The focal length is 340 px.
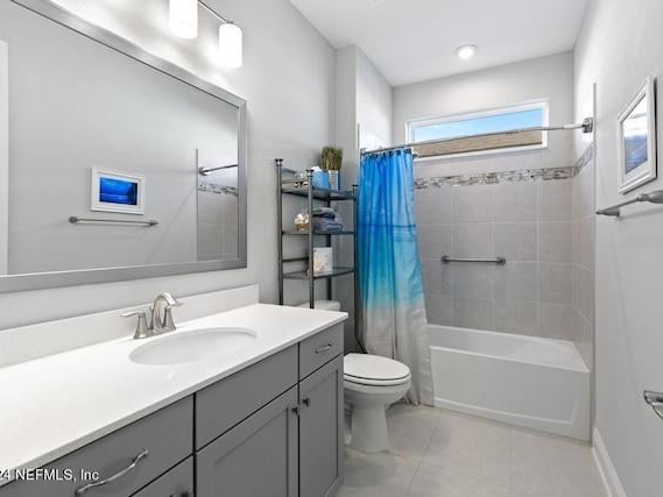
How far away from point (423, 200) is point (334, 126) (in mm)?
1057

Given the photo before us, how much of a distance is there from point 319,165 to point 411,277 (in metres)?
1.03

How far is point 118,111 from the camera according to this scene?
4.03 feet

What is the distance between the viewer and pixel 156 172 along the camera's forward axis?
4.47ft

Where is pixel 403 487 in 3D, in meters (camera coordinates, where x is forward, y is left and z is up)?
(1.61, -0.34, -1.13)

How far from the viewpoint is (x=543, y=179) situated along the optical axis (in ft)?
8.67

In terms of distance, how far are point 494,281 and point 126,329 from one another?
263 centimetres

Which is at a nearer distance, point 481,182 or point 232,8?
point 232,8

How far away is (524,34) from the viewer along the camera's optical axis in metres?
2.39

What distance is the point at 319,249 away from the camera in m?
2.17

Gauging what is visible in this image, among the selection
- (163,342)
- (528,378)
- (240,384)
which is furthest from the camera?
(528,378)

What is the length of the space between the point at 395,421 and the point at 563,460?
91 centimetres

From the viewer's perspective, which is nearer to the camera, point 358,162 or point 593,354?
point 593,354

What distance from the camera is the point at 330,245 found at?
2.54 m

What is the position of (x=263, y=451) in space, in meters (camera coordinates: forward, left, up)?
(1.06, 0.21, -0.63)

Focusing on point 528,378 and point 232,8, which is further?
point 528,378

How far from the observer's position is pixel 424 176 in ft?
10.1

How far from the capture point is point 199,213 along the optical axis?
1.54 metres

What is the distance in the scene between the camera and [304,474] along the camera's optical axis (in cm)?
127

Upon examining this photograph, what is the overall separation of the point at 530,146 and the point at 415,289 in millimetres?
1545

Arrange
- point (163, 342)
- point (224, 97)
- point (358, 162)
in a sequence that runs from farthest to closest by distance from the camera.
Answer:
point (358, 162)
point (224, 97)
point (163, 342)

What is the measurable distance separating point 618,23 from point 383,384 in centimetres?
198

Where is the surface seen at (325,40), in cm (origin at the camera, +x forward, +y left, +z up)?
(250, 4, 152)
